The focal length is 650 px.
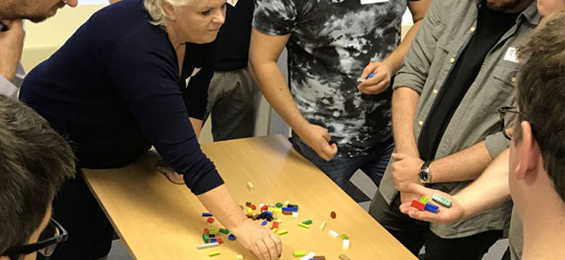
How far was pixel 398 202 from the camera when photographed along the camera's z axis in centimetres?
237

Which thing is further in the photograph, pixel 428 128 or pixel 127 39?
pixel 428 128

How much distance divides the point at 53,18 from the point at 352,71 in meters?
2.11

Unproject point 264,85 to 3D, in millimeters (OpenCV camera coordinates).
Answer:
(-70, -177, 2586)

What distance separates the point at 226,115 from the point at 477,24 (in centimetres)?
145

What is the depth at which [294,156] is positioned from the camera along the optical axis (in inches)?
101

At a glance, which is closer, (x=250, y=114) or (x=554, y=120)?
(x=554, y=120)

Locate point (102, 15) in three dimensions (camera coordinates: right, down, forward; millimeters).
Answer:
(-557, -355, 2014)

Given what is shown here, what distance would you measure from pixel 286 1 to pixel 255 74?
1.18 ft

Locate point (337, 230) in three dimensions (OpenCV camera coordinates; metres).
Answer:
(0.18, 0.33, 2.12)

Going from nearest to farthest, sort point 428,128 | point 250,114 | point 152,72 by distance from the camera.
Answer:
1. point 152,72
2. point 428,128
3. point 250,114

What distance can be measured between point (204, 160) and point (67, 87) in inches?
21.3

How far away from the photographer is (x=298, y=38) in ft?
8.24

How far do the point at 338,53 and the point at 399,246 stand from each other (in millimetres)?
811

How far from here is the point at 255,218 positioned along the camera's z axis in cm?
214

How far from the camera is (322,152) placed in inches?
101

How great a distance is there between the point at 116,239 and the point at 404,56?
1790 mm

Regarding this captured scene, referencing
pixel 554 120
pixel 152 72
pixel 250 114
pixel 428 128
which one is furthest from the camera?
pixel 250 114

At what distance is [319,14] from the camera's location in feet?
7.97

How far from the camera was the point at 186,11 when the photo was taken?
1.99 meters

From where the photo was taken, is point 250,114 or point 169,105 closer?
point 169,105

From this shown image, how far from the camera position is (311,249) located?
6.63 feet

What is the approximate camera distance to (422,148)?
7.52ft
